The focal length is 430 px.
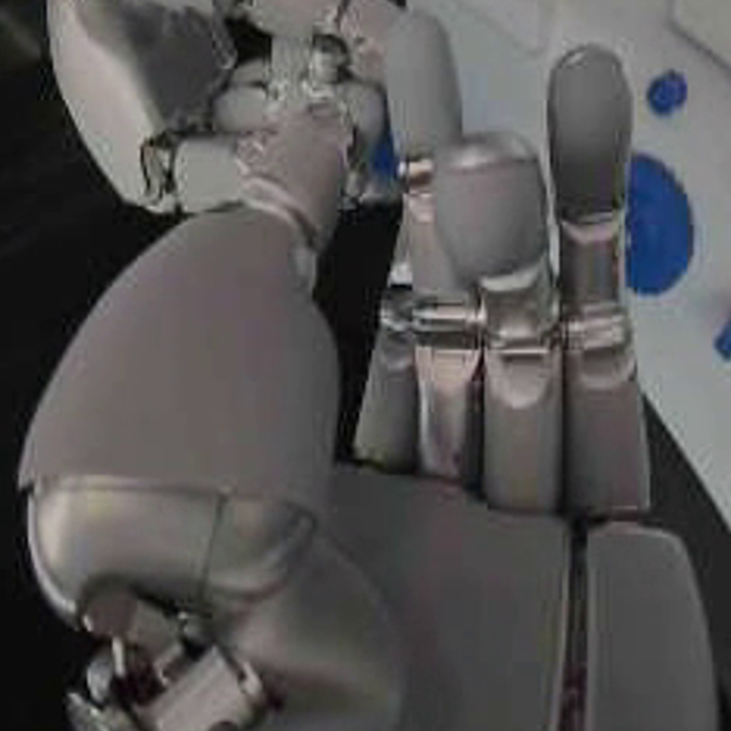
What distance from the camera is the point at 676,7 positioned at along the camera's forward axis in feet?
0.355

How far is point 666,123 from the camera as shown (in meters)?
0.138

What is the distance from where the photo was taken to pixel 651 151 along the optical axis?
0.488 ft

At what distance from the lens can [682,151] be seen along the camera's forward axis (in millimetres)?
137

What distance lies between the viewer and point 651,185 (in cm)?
15.2

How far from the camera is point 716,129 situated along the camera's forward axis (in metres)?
0.119

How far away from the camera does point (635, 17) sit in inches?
4.89

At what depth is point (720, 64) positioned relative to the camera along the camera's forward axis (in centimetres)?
10.7

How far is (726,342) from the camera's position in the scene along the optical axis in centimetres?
14.7
